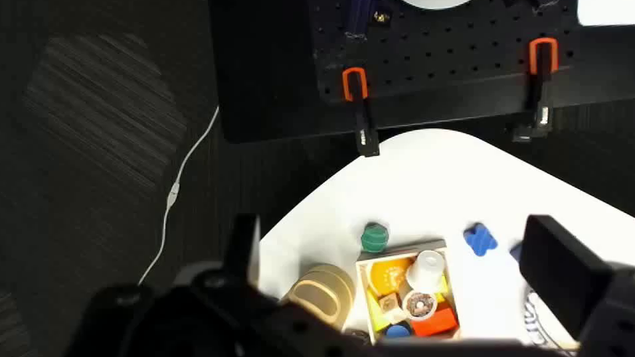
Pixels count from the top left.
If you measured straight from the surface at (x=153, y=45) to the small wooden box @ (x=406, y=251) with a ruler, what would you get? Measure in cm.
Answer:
Roughly 116 cm.
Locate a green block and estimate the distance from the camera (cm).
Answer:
(x=374, y=237), 70 cm
